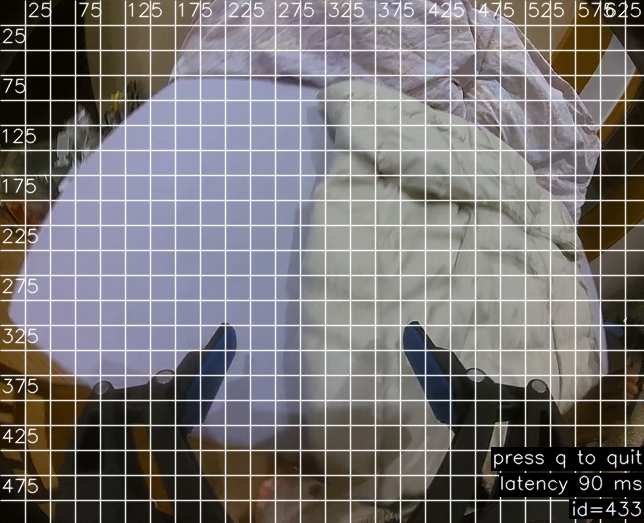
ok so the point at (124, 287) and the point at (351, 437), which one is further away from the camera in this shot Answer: The point at (124, 287).
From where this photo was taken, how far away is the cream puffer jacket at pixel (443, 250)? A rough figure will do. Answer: 0.18 metres.
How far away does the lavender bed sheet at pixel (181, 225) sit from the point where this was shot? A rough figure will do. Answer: 0.18 metres.
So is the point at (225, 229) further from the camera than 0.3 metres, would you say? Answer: No.
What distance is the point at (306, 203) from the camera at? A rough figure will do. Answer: 0.22 metres.
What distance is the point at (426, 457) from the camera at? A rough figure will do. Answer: 0.11 metres.
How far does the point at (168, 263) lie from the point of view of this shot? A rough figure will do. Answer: 0.17 metres.
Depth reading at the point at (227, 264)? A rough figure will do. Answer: 0.18 metres.
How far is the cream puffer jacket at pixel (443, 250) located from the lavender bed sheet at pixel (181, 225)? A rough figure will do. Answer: 0.22 metres.
